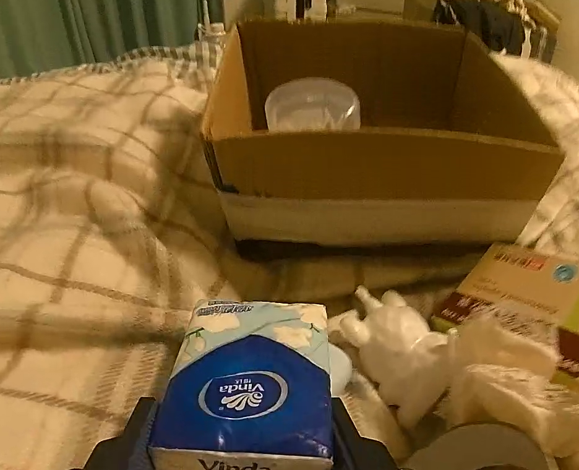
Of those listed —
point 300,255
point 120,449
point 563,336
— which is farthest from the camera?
point 300,255

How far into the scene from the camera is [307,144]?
0.629ft

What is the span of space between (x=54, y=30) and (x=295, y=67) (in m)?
2.038

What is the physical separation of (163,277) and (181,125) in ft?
0.631

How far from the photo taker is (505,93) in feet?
0.839

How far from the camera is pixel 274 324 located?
0.129 m

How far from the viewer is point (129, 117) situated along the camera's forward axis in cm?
30.8

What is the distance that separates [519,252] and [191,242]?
0.672ft

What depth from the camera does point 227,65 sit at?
25.3 cm

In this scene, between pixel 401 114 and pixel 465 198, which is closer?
pixel 465 198

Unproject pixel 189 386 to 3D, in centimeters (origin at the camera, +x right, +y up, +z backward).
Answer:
(-2.9, -4.4, -10.3)

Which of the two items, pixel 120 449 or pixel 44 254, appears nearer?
pixel 120 449

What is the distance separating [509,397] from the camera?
0.121m

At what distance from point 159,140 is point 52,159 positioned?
0.091 meters

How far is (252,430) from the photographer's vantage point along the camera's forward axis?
0.089 meters

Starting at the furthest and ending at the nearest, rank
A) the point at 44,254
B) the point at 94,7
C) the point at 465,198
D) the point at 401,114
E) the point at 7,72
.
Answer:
the point at 94,7 → the point at 7,72 → the point at 401,114 → the point at 465,198 → the point at 44,254

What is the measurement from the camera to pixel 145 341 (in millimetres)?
150

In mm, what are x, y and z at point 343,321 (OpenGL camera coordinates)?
(29, -44, -196)

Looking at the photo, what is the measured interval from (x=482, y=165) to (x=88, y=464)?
0.738 feet

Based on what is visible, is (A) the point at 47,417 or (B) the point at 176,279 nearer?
(A) the point at 47,417

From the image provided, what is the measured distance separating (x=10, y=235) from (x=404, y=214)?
237 millimetres

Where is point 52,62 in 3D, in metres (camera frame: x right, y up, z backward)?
(-1.169, 0.984, -1.576)

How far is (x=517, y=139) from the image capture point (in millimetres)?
244
